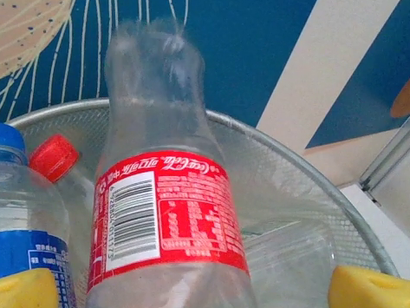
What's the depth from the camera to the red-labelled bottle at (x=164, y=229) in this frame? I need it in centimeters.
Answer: The depth is 11.8cm.
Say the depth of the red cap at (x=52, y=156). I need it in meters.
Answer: Roughly 0.186m.
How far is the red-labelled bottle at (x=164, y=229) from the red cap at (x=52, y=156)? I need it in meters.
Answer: It comes to 0.102m.
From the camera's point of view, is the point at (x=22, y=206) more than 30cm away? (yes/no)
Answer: No
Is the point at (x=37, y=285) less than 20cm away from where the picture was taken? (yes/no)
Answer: Yes
